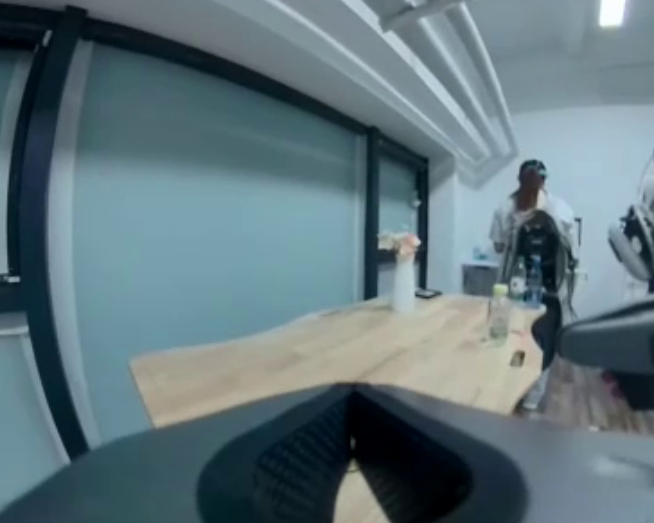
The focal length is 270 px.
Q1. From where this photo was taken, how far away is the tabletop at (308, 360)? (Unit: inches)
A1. about 26.5 in

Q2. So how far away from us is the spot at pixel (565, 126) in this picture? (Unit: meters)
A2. about 2.400 m

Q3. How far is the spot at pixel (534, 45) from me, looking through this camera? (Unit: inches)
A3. about 92.1 in

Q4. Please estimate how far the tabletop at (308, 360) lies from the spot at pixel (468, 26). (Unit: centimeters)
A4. about 158.8 cm

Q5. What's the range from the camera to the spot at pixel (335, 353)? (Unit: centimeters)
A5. about 71.6 cm

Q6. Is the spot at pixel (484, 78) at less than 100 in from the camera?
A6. yes

